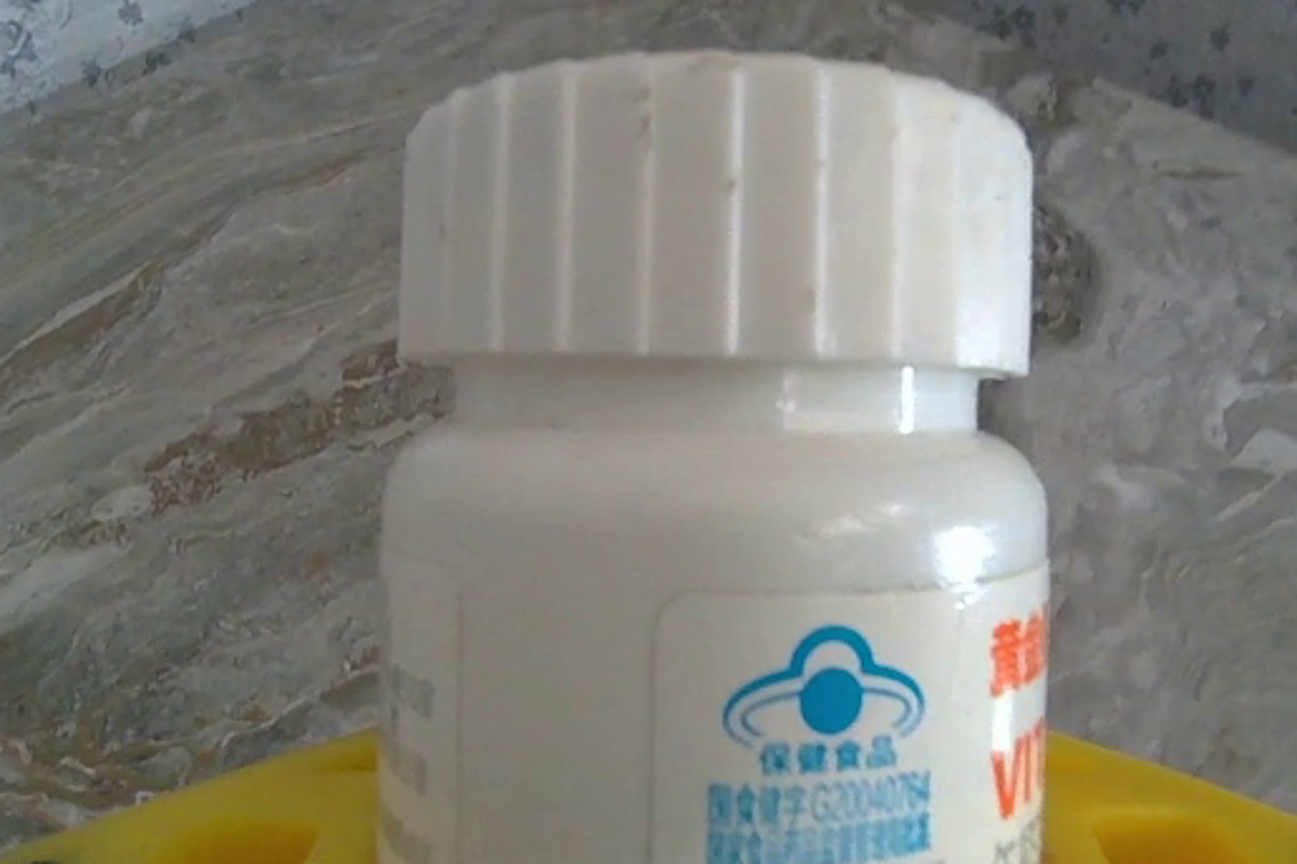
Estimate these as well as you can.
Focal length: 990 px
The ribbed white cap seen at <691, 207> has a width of 1.5cm.
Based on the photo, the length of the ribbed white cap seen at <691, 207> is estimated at 3.7cm.
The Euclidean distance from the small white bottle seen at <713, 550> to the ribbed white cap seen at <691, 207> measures 1.7cm.
